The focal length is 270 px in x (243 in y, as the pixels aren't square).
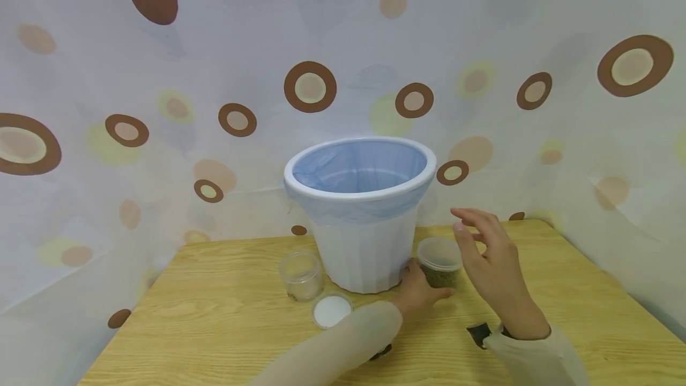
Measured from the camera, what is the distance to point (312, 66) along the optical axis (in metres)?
0.488

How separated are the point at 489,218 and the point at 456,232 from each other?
0.162ft

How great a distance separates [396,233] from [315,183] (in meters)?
0.192

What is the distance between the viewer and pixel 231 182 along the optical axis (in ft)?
2.091

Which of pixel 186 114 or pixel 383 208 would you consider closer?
pixel 383 208

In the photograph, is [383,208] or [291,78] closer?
[383,208]

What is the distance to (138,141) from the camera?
1.807 feet

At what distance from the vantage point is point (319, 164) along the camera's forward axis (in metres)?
0.558

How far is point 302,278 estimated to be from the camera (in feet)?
1.841

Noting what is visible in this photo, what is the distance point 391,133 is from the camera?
56.0 cm

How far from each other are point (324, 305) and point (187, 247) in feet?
1.486

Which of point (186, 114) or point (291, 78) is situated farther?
point (186, 114)

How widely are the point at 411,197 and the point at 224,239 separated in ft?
1.849

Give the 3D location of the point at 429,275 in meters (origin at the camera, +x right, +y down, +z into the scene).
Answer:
(0.182, 0.176, 0.518)

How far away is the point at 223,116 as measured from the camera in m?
0.520

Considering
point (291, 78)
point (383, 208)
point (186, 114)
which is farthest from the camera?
point (186, 114)

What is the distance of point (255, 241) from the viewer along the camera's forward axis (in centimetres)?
72.9

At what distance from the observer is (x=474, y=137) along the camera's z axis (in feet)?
1.863

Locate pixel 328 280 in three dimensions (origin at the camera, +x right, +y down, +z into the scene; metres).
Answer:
(-0.019, 0.210, 0.581)

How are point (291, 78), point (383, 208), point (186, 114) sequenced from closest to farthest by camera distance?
point (383, 208), point (291, 78), point (186, 114)

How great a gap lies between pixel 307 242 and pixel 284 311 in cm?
20.2

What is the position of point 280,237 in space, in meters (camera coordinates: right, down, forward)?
(-0.154, 0.132, 0.728)

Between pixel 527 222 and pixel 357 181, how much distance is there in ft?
1.577
